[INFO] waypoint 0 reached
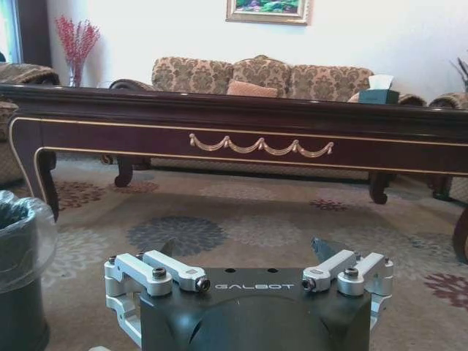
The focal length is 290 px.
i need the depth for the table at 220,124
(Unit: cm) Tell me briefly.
Looks like 90.0 cm.
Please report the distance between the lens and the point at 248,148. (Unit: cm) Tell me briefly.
91.7 cm.
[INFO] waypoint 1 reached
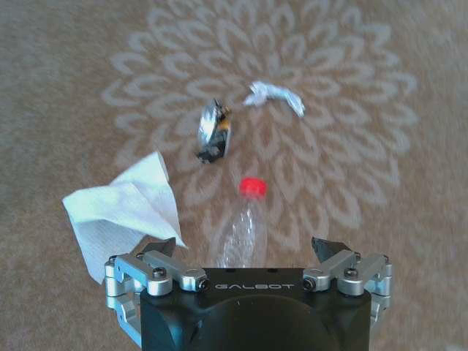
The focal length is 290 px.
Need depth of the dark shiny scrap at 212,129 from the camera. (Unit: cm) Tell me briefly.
Maybe 33.3 cm.
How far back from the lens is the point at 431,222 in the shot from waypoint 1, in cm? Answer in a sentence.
The point at 431,222 in the shot from waypoint 1 sits about 37.3 cm away.
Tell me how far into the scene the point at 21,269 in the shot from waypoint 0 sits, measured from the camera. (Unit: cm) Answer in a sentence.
It's 46.5 cm away.
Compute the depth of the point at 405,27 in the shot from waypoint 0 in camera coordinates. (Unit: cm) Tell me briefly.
Depth: 270.4 cm.
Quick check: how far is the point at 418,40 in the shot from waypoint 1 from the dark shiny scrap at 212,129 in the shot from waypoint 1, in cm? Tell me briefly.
Around 37.2 cm.
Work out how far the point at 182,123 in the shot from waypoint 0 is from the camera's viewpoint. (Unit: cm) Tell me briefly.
90.5 cm or so.
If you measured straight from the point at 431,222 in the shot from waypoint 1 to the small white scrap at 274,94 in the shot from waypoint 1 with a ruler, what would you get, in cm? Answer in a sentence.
That's roughly 26.9 cm.
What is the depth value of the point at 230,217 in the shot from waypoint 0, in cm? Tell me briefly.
129.8 cm or so.
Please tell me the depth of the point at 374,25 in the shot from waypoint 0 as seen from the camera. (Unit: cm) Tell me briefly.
Estimated at 271.7 cm.
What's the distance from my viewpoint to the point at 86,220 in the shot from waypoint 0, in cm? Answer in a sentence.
It's about 116.3 cm away.
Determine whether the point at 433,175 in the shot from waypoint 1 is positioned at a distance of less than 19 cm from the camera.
no
